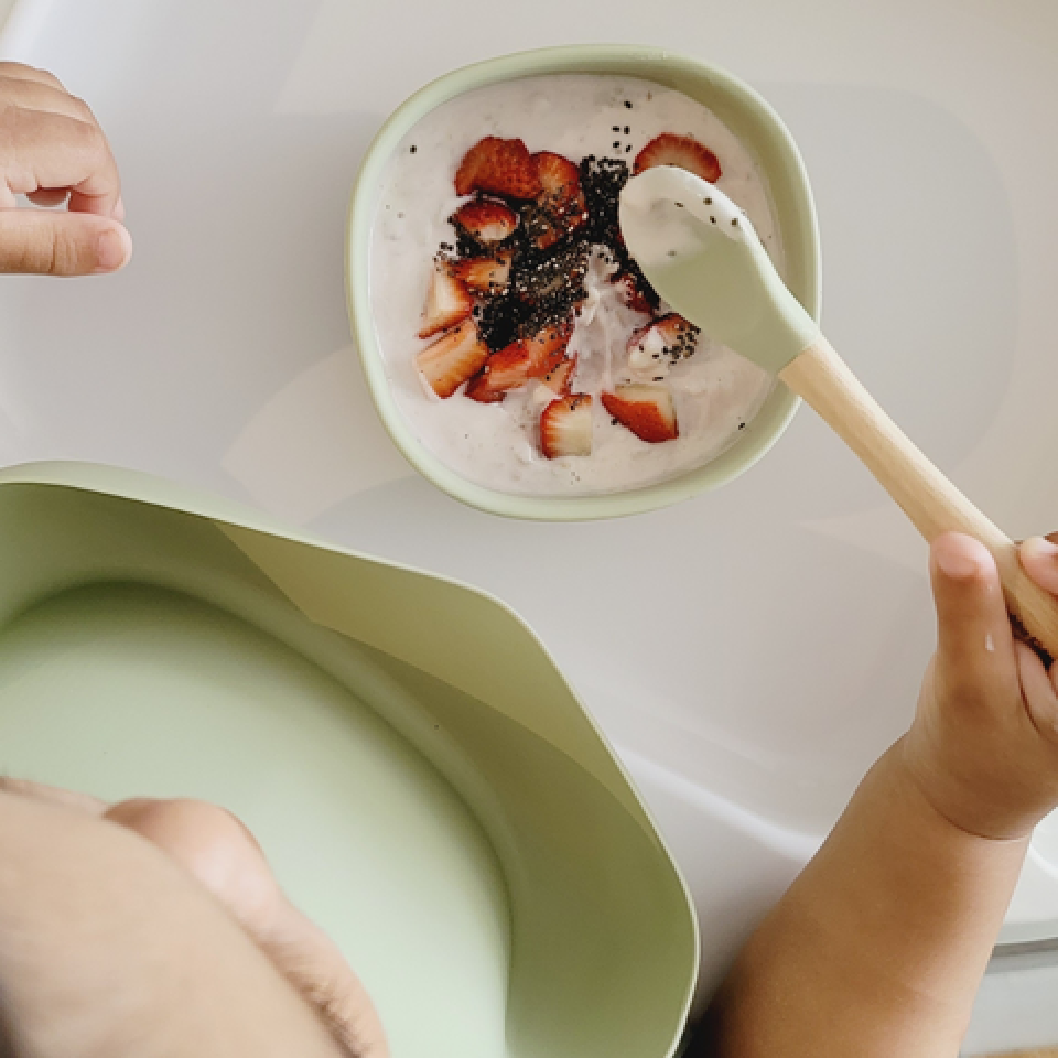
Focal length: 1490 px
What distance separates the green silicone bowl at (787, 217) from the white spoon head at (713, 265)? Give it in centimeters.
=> 5.7 cm
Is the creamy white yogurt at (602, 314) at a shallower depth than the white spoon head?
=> no
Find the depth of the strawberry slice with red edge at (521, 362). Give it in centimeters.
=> 36.4 cm
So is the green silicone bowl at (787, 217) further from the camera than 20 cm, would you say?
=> yes
